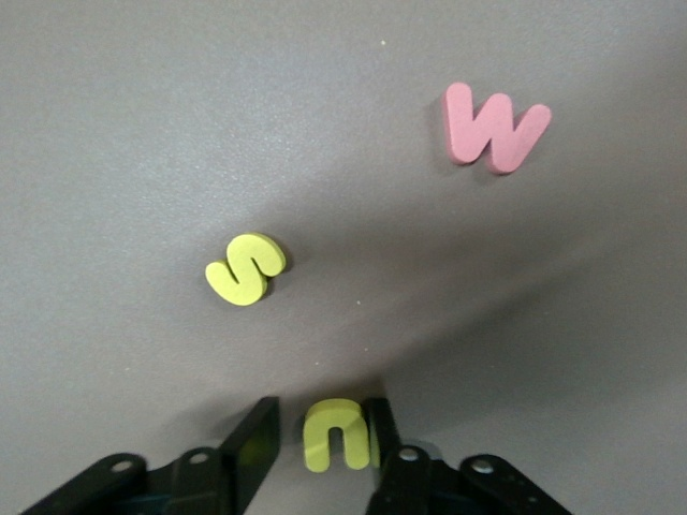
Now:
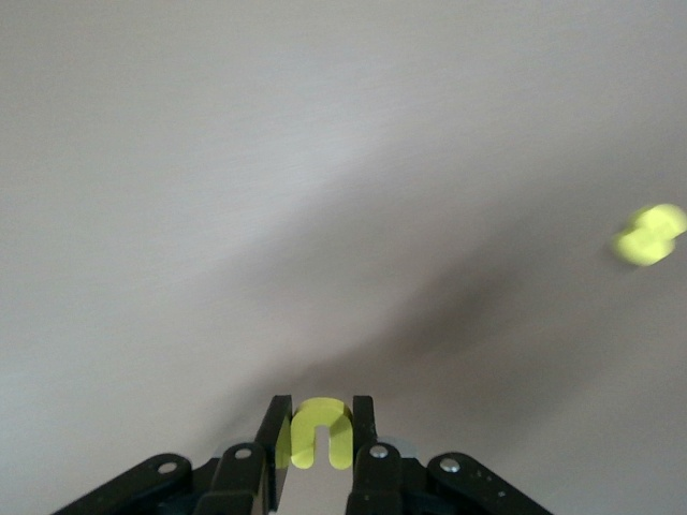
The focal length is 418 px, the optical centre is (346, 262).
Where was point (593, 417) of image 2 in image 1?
hidden
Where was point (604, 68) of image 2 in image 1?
[204, 43]
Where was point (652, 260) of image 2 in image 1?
[242, 300]
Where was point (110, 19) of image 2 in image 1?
out of view
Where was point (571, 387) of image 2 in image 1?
[154, 447]
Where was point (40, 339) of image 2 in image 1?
out of view
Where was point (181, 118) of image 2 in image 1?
out of view
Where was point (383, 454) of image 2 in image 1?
on the gripper
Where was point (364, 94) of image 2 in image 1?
out of view
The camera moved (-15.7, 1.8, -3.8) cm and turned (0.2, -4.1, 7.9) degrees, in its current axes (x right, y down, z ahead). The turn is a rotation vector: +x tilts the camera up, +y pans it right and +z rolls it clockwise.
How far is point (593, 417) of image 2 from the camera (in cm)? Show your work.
Match in image 1: hidden, so can't triangulate
Depth by eye: about 19.7 cm
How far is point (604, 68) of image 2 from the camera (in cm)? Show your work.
Match in image 1: (204, 43)
Lens distortion: small
Corrected for the turn = (204, 43) rotated by (-0.2, 4.1, -7.9) degrees = (209, 69)
Disparity in x = 209 - 604 = -395 px
Pixels from centre = 209 - 346 = -137 px
Depth = (focal length * move right - pixels from centre * move ahead) / disparity = (418 * (-15.7) - (-137) * (-3.8)) / (-395) = (-6562.6 - 520.6) / (-395) = -7083.2 / (-395) = 17.9 cm
